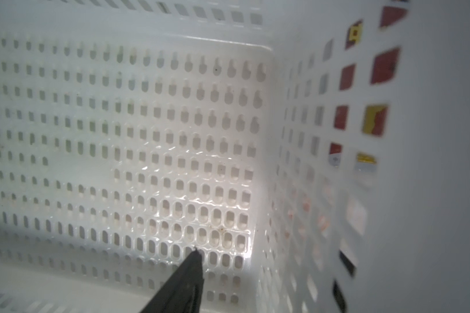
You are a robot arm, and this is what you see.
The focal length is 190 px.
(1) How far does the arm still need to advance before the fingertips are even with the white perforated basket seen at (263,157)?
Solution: 2.1 inches.
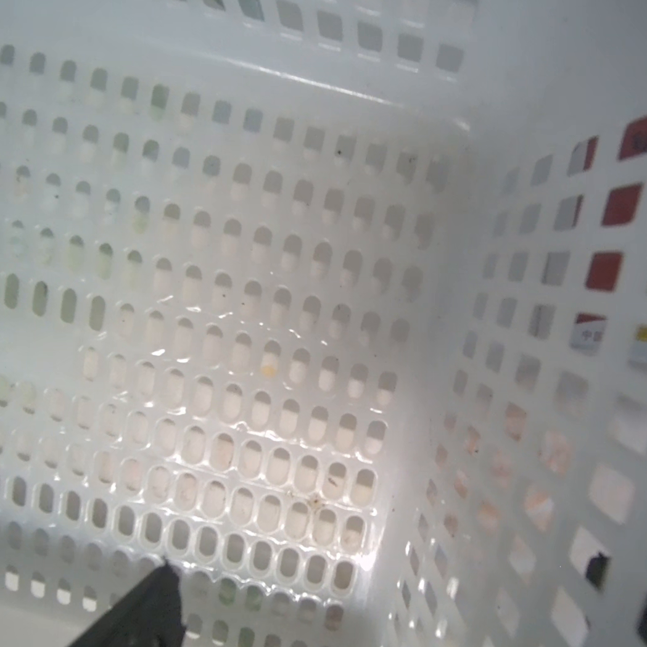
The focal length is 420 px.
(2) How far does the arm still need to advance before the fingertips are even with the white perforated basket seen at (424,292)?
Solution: 3.0 inches.
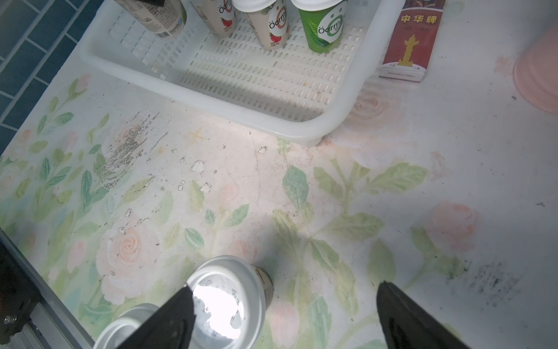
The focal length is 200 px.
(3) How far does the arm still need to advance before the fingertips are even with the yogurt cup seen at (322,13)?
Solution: 8.2 inches.
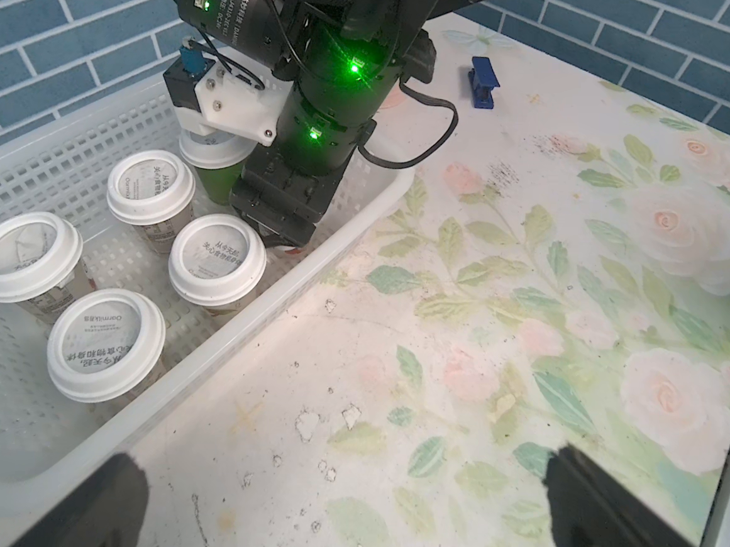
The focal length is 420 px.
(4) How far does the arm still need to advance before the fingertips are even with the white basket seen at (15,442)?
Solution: 4.2 inches.
